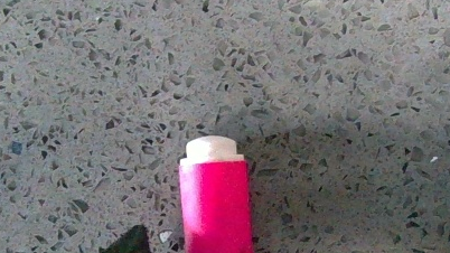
<question>How far are the tips of the gripper jaws from the pink pen seen at (212, 170), in cm?</question>
<answer>2.5 centimetres.</answer>
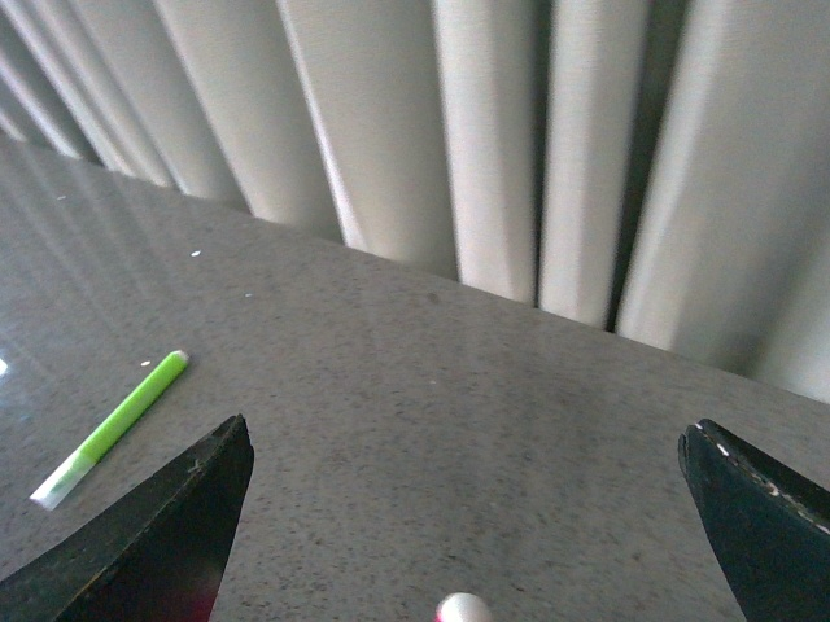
<question>How far are the tips of the gripper jaws from the pink pen seen at (471, 603), in cm?</question>
<answer>19.8 centimetres.</answer>
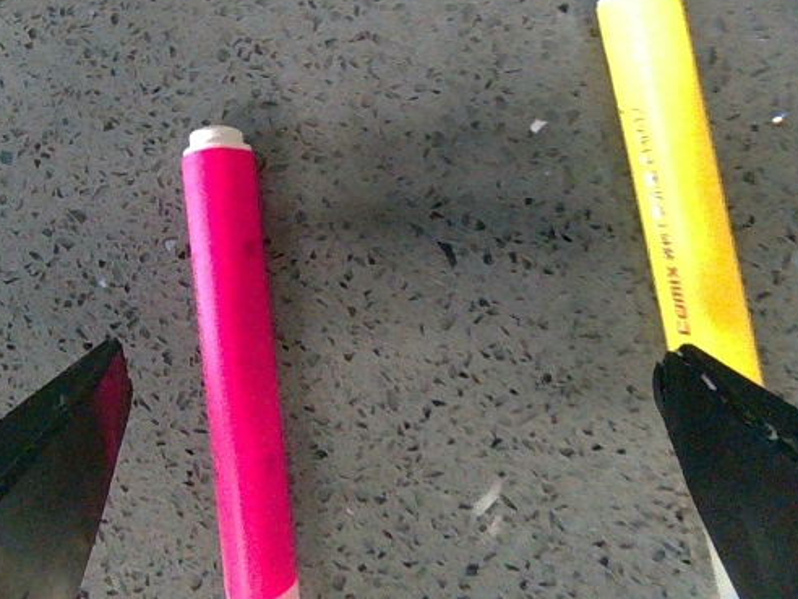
<question>How far are the tips of the gripper jaws from the pink pen seen at (221, 192), in cm?</question>
<answer>5.3 centimetres.</answer>
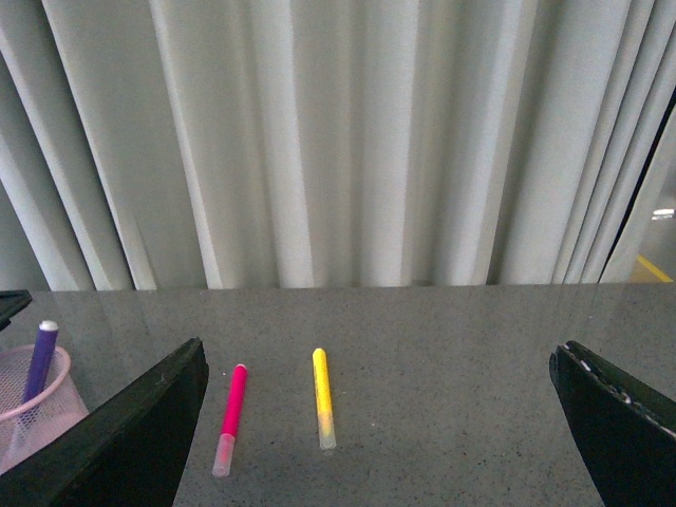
<question>How far are the tips of the gripper jaws from the pink pen seen at (236, 398), in cm?</question>
<answer>39.1 centimetres.</answer>
